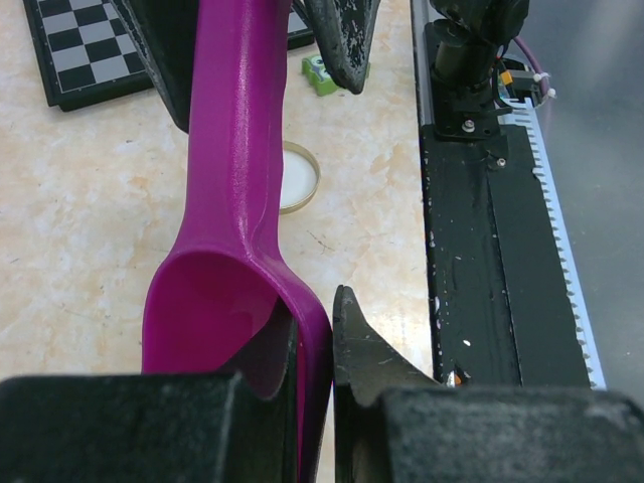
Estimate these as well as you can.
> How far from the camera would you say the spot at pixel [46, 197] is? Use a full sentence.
Measured from the camera, the spot at pixel [46, 197] is 40.9 cm away.
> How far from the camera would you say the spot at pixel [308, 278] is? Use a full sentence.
Measured from the camera, the spot at pixel [308, 278] is 37.7 cm away.
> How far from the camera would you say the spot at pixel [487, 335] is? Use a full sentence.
Measured from the camera, the spot at pixel [487, 335] is 35.3 cm away.
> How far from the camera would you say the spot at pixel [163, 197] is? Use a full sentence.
Measured from the camera, the spot at pixel [163, 197] is 41.5 cm away.
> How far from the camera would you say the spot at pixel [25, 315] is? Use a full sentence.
Measured from the camera, the spot at pixel [25, 315] is 34.9 cm away.
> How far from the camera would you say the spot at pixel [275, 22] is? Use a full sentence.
Measured from the camera, the spot at pixel [275, 22] is 12.6 cm away.
